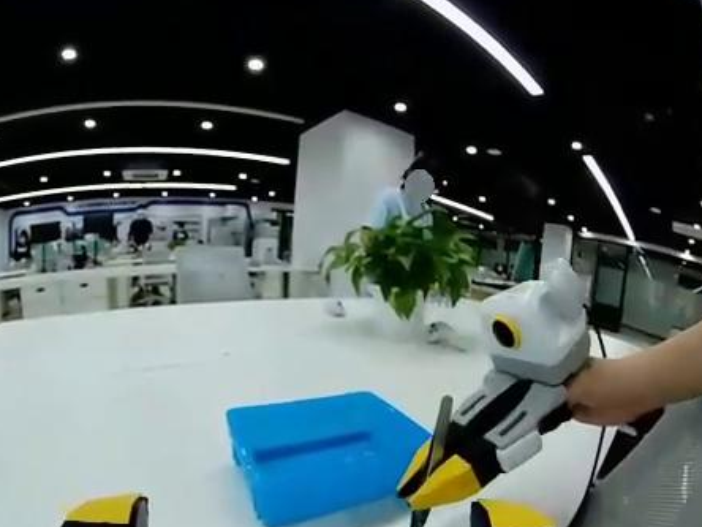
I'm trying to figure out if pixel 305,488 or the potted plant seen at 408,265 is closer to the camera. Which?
pixel 305,488

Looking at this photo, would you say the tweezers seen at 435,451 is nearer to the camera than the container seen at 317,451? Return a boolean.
True

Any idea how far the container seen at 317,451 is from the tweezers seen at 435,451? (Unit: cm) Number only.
15.8

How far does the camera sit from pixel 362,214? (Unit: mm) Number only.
3367

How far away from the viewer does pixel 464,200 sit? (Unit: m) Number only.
5.025

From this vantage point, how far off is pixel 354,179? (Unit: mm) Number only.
3337

